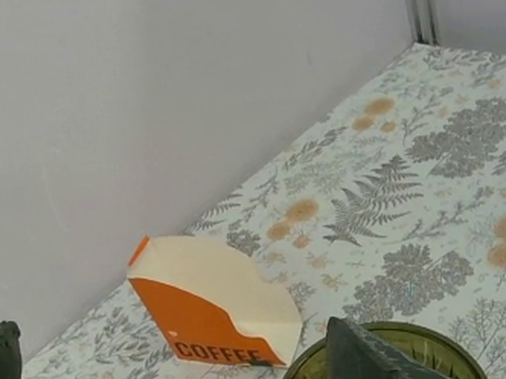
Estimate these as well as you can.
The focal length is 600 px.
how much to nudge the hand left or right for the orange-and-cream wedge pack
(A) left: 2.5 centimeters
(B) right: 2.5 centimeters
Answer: B
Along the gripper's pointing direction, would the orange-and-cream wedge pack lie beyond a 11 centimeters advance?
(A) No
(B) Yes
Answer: B
